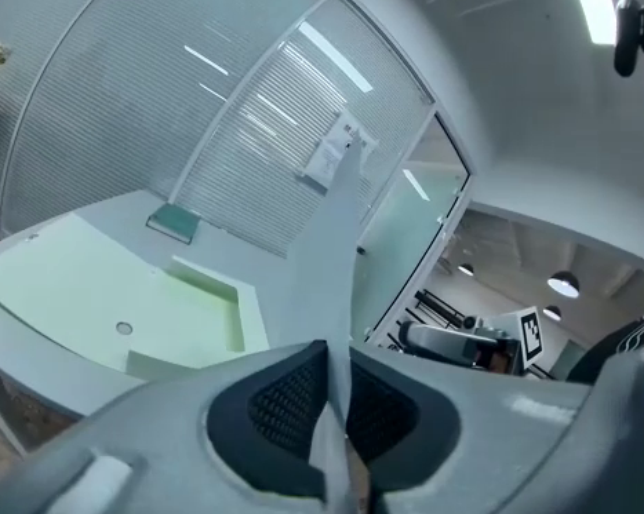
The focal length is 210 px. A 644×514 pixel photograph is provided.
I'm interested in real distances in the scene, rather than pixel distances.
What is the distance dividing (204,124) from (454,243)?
616.1 cm

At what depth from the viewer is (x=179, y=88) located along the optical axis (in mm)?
721

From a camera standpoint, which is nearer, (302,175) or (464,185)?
(302,175)

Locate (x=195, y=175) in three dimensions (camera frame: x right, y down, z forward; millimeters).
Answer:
(-652, -404, 925)

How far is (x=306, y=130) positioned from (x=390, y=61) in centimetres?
83.3

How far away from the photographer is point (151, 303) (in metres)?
0.367

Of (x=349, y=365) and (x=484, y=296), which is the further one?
(x=484, y=296)

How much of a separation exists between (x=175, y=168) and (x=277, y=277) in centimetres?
75.7

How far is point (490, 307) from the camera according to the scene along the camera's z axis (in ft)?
15.549

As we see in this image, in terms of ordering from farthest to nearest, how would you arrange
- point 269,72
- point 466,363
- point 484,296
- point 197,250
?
1. point 484,296
2. point 269,72
3. point 197,250
4. point 466,363

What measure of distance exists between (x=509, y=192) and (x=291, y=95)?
219.2 cm

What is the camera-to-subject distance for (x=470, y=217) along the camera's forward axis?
13.368 ft

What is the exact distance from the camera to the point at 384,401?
0.241 feet

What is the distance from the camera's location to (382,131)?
4.014ft

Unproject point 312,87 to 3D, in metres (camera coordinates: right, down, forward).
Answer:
(-0.064, -0.949, 0.952)

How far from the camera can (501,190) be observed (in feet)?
5.477

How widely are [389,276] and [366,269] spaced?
0.283 meters

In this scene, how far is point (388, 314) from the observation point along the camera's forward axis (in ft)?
6.718

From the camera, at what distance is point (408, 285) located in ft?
6.517

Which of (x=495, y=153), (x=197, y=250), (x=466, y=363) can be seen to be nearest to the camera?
(x=466, y=363)

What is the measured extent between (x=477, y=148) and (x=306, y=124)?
1.847 m

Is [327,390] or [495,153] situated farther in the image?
[495,153]

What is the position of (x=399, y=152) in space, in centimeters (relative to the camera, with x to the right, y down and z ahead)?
(55.8, -75.6, 133.4)
